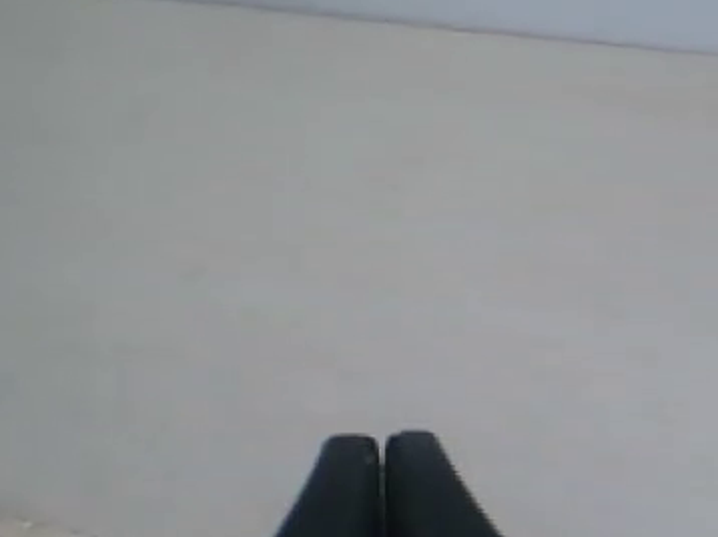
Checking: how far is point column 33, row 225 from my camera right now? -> 48.1 centimetres
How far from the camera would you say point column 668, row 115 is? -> 53.6 centimetres
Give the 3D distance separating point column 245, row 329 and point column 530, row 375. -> 13.9 centimetres
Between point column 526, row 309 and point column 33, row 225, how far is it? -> 24.5 centimetres
